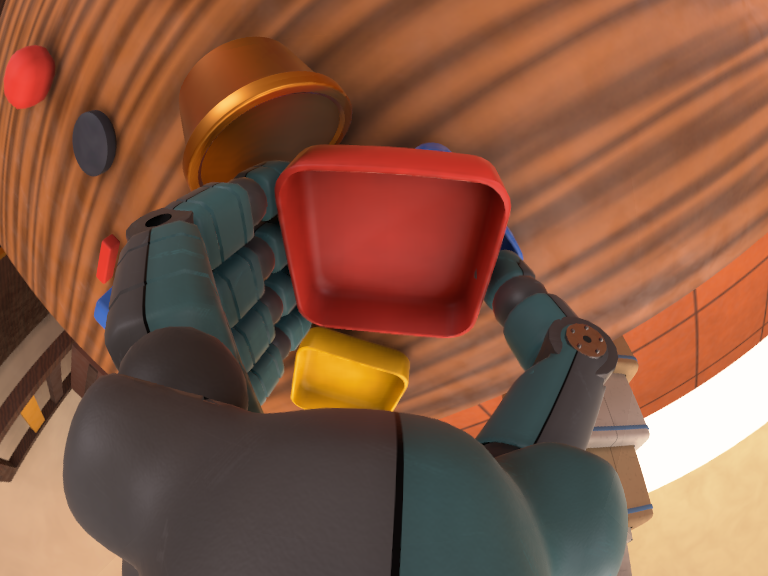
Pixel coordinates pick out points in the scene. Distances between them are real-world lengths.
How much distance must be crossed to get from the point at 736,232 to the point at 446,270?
0.29 metres

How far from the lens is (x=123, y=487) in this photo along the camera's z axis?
2.5cm

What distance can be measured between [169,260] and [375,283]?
137 mm

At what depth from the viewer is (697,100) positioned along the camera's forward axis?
0.12m

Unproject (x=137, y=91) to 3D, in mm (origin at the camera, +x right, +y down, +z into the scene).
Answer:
(-195, -156, 172)

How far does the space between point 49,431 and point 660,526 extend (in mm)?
5535

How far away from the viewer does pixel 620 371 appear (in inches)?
27.80

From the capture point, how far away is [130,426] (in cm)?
3.0

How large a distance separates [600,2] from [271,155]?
21.9 cm

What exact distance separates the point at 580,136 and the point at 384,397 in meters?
0.29

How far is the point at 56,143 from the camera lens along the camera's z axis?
0.645 ft

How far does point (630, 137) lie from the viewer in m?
0.16

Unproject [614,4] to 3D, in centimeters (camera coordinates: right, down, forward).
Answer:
(14.1, -17.4, 10.8)

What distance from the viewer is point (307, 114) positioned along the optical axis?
0.438 ft

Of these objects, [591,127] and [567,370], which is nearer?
[567,370]

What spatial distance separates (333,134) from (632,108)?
192 mm

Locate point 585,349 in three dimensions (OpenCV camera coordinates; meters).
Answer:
(0.073, 0.022, 0.101)

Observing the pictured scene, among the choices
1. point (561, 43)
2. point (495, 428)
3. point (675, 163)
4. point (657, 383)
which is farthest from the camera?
point (657, 383)

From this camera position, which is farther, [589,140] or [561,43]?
[589,140]

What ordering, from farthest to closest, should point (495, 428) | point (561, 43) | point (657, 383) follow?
point (657, 383) > point (561, 43) > point (495, 428)

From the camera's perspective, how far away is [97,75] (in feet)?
0.53

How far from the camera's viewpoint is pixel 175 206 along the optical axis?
0.09 metres

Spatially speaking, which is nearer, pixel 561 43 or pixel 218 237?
pixel 218 237
